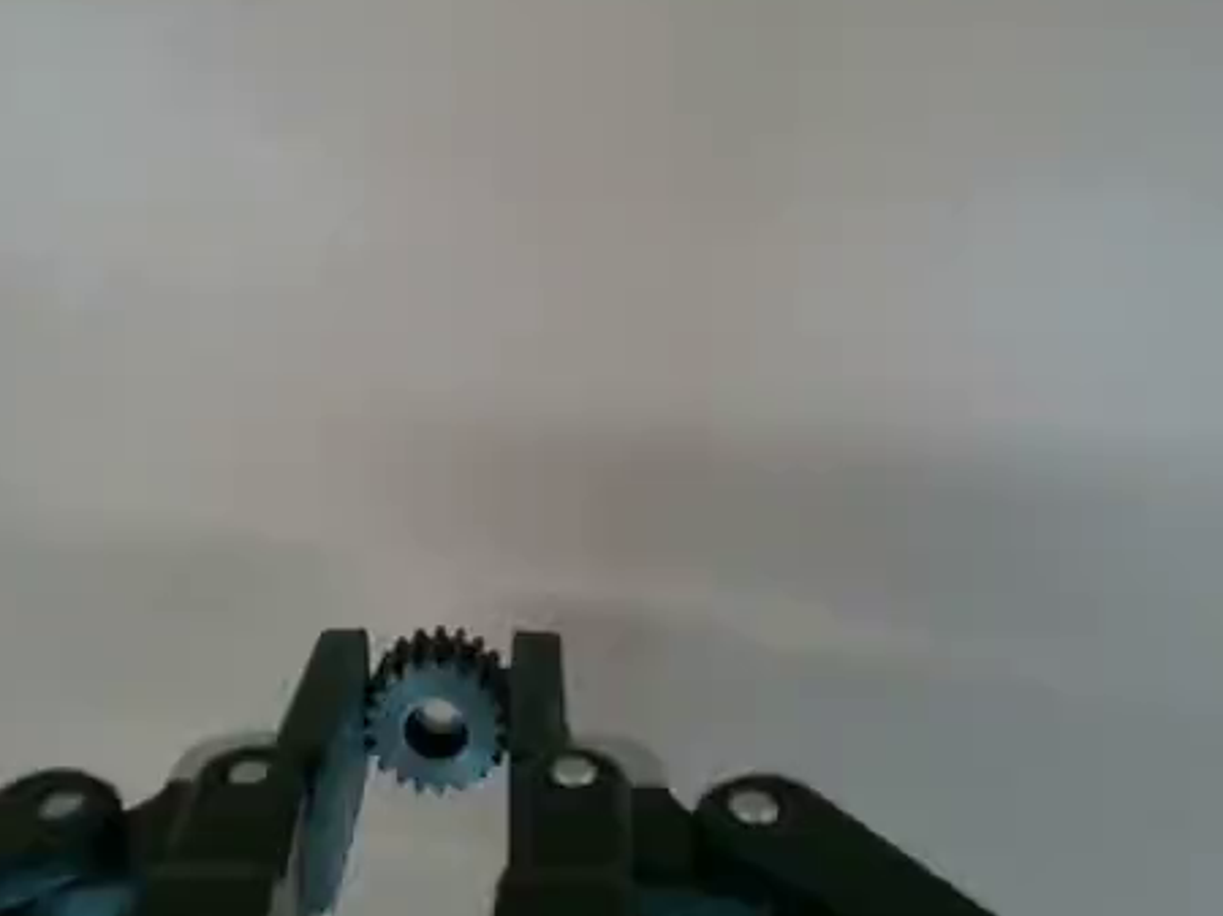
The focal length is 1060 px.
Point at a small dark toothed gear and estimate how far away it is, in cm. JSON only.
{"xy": [436, 691], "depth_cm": 14.6}
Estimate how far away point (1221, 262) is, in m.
0.240
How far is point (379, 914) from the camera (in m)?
0.242
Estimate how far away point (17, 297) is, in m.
0.238
